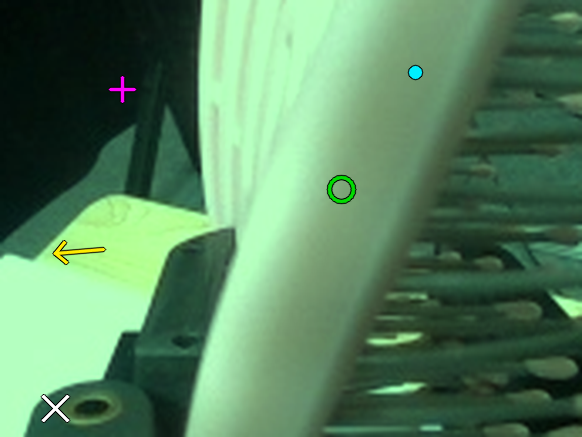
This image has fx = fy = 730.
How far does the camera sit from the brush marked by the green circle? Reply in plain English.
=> Estimated at 4.7 cm.
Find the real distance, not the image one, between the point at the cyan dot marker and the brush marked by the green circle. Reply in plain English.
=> 0.8 cm
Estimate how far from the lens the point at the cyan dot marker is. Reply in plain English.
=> Close to 4.3 cm.
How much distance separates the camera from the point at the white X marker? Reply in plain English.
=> I'd say 7.1 cm.
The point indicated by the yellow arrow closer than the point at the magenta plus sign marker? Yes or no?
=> Yes
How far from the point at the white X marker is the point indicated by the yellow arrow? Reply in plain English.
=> Straight line: 49.8 cm.
